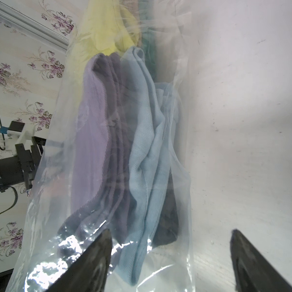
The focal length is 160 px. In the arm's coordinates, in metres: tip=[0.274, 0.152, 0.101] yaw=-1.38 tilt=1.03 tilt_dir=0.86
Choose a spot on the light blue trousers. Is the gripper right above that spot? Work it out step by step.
Light blue trousers: at (146, 141)
Going straight down, the gripper lands at: (238, 222)
Offset right in the image ≈ -0.073 m
Offset up in the image ≈ 0.078 m
Image right, in the arm's axes = (cos(yaw), sin(yaw)) = (cos(-1.38), sin(-1.38)) = (0.190, -0.982)
Image up, in the arm's axes = (-sin(yaw), cos(yaw)) = (0.982, 0.190)
Move = offset right · image right + offset up · image up = -0.073 · (0.190, -0.982) + 0.078 · (0.982, 0.190) = (0.063, 0.087) m
New position = tip + move = (0.274, 0.152) + (0.063, 0.087) = (0.337, 0.239) m
Length of the move = √(0.063² + 0.087²) = 0.107 m
Lined up (within 0.02 m)? 0.107 ≥ 0.02, so no
